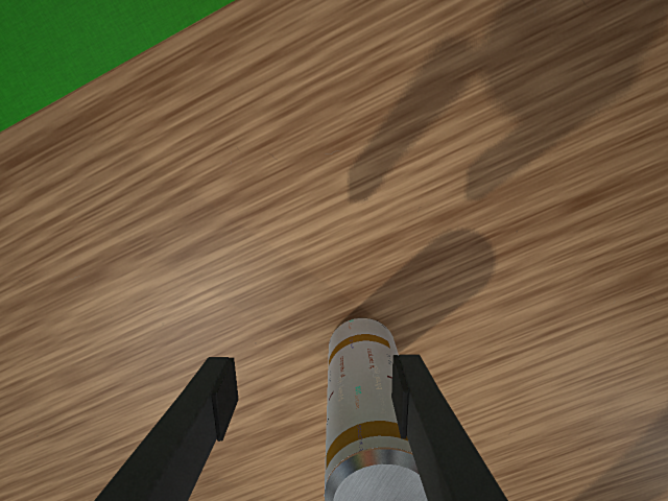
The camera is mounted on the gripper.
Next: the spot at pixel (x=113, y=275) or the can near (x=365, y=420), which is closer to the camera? the can near (x=365, y=420)
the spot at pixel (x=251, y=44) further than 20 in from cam no
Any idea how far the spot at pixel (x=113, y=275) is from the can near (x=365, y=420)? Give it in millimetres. roughly 220 mm
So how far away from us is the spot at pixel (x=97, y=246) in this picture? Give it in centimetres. roughly 26.4 cm
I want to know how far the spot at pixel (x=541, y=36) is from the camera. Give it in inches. roughly 8.9 in
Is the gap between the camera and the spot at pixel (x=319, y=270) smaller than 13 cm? no
